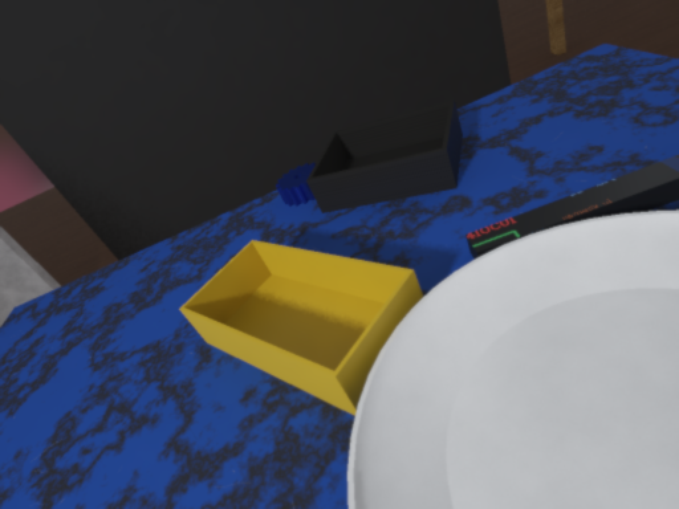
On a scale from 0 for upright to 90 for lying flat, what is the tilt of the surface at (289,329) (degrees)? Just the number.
90
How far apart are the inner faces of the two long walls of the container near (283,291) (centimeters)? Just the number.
7.3
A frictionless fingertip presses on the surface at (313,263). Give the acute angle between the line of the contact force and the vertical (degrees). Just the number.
90
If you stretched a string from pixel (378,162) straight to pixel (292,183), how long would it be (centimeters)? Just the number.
9.1
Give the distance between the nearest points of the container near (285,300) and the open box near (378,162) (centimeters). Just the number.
8.5
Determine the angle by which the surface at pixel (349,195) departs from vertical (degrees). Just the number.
0
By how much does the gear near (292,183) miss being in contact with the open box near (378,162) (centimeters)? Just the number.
0.9
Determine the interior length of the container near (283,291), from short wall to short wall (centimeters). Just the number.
14.8
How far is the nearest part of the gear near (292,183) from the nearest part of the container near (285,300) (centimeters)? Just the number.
10.6
